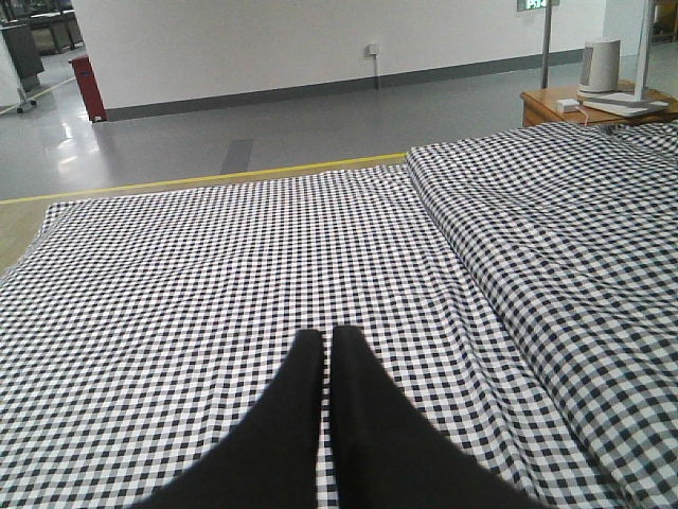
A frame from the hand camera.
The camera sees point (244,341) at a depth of 0.841 meters.
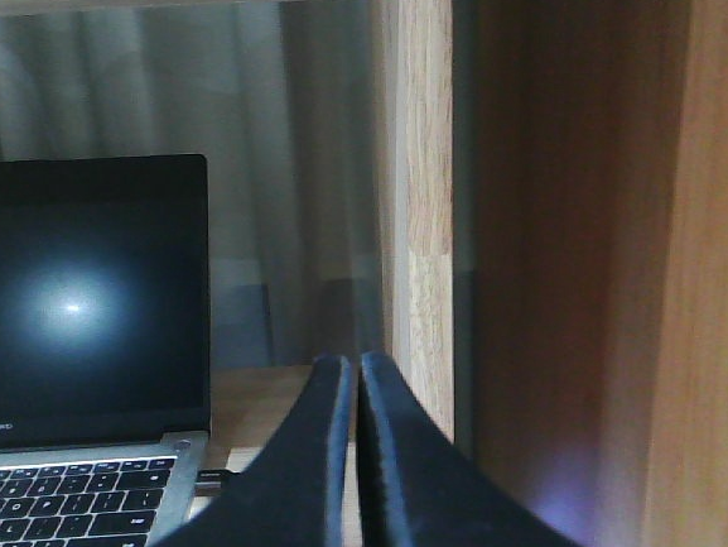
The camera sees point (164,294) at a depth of 0.480 meters.
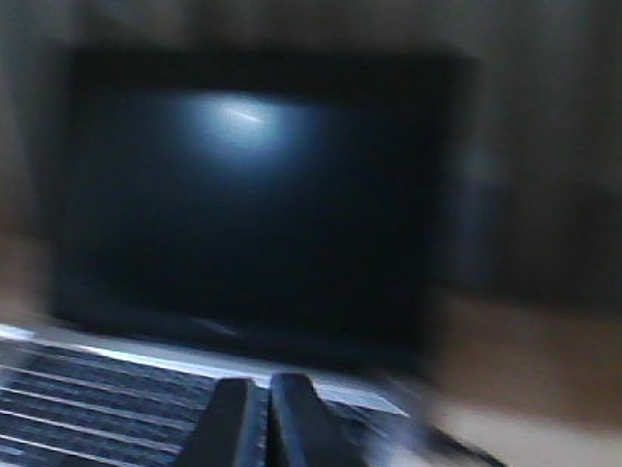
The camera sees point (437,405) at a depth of 0.499 meters.
